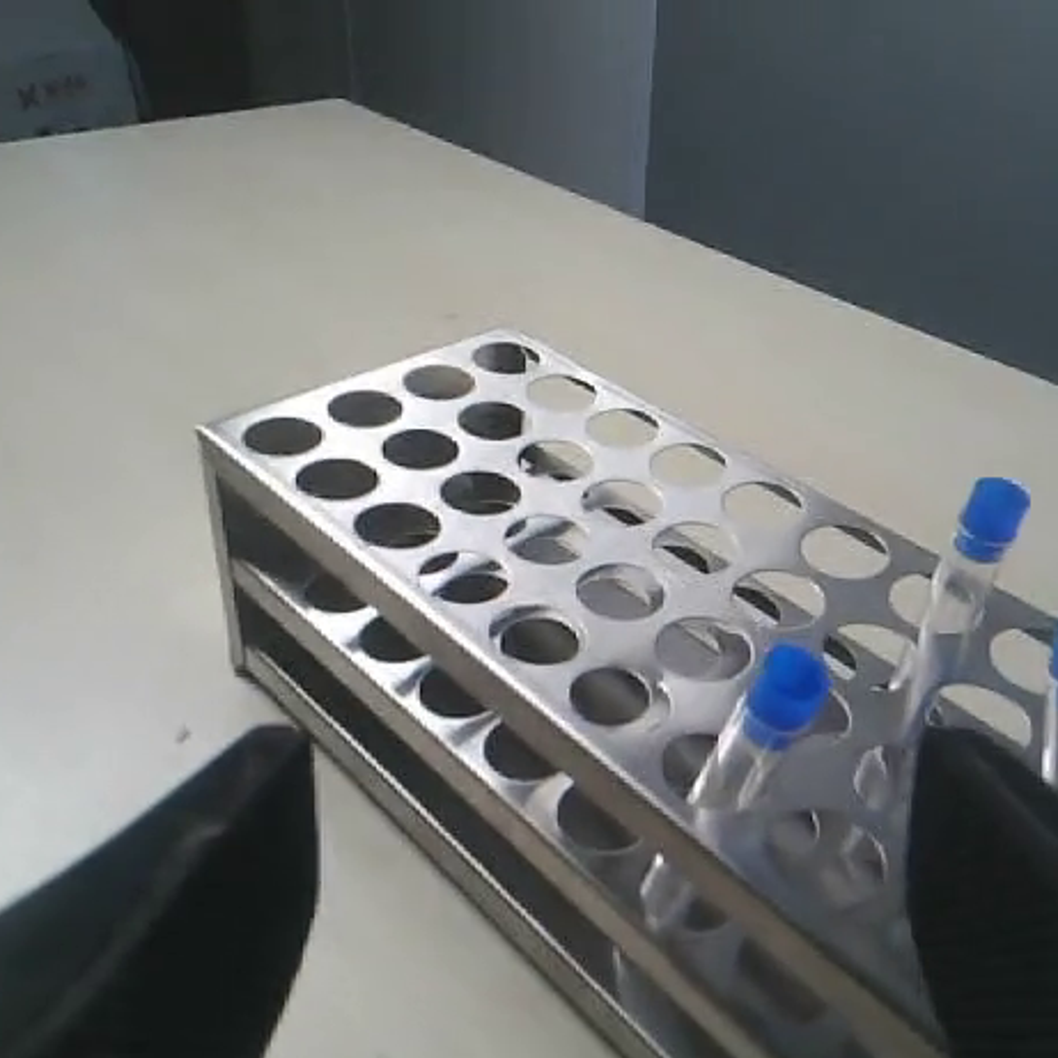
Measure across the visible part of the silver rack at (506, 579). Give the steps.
Real size ≈ 19.0 cm
Opposite edges: (559, 353), (591, 1016)
Size in the image = √((591 − 559)² + (1016 − 353)²) = 664 px
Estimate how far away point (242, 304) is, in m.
0.583
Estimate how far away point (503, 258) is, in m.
0.664
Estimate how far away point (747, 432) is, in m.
0.506
